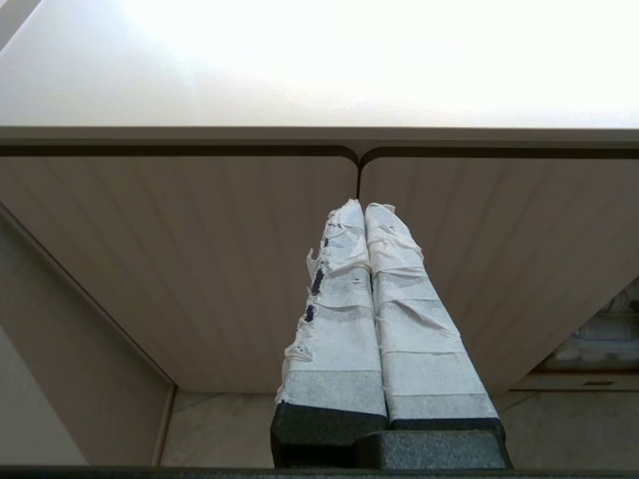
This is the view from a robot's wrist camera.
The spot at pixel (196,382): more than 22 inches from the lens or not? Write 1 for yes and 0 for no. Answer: 1
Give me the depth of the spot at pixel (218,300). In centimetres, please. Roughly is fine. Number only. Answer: 70
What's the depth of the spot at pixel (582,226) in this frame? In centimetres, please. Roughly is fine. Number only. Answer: 52
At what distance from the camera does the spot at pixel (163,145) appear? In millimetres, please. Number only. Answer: 441
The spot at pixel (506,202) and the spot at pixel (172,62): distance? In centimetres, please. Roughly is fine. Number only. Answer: 40
